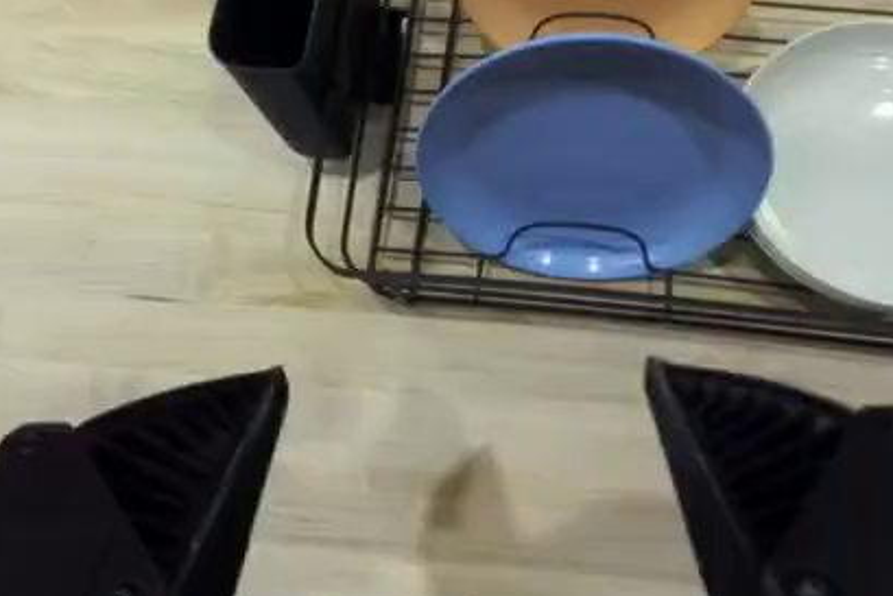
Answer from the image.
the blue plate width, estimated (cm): 17
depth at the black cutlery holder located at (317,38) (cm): 40
